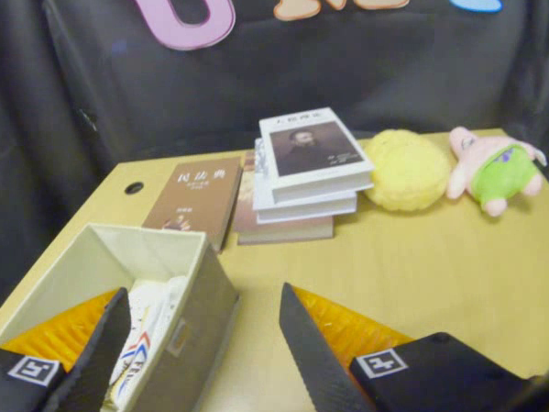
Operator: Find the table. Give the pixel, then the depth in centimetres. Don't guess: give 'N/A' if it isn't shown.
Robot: (x=438, y=279), 39.4 cm
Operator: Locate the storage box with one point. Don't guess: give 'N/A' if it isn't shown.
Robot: (x=200, y=315)
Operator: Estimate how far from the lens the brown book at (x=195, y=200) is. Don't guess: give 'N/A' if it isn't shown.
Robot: 58.0 cm
